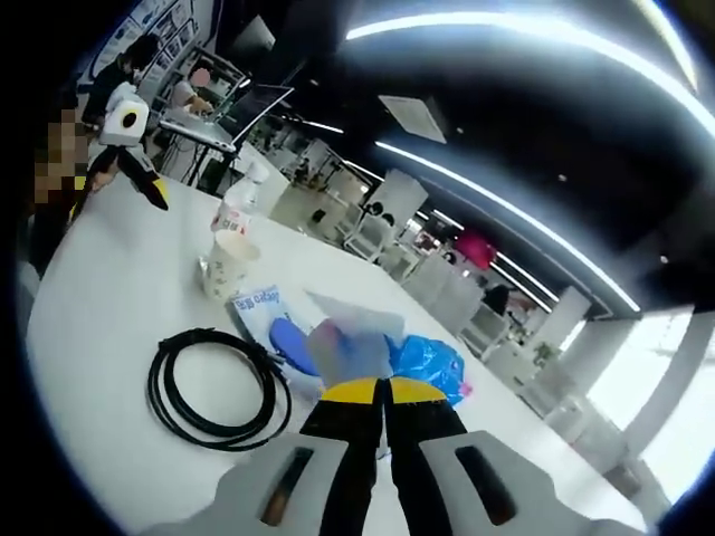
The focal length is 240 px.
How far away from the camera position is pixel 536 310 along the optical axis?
14.983 feet

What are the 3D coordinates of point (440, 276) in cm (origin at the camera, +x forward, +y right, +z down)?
(147.9, 38.2, 2.7)

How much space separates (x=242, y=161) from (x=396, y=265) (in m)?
2.814

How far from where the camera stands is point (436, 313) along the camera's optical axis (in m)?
1.460

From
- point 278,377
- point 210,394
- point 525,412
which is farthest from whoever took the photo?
point 525,412

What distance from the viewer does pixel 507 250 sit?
4.739 m

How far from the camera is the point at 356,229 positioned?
10.659 ft

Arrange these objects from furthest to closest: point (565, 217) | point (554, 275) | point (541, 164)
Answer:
point (554, 275) → point (565, 217) → point (541, 164)

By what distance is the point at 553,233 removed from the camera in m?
3.160

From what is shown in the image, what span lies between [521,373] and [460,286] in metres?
1.870

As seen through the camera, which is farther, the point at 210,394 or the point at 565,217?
the point at 565,217

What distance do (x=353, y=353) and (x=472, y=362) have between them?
80.7 cm

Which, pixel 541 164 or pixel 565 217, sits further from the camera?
pixel 565 217

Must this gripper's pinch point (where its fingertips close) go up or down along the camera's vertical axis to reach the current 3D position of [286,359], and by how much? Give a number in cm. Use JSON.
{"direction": "down", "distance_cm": 5.2}

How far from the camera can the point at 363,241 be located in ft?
10.230

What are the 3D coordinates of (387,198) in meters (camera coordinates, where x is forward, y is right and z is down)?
(5.051, 0.148, -1.618)

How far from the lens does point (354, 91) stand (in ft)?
11.043

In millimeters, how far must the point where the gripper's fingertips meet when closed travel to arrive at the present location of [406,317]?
662

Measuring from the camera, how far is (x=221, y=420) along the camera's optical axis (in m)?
0.146

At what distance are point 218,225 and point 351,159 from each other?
547.3cm

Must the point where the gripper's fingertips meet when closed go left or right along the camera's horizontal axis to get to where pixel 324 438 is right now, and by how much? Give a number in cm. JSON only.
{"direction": "left", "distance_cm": 2.9}

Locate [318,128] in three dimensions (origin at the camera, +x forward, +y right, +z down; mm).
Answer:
(4830, -1473, -3434)

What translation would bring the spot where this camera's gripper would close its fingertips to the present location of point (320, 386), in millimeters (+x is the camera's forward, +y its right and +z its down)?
(124, -82, 80)

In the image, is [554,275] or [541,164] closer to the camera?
[541,164]

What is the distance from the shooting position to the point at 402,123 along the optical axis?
3.391 metres

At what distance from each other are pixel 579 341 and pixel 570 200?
3567mm

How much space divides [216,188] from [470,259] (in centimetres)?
318.1
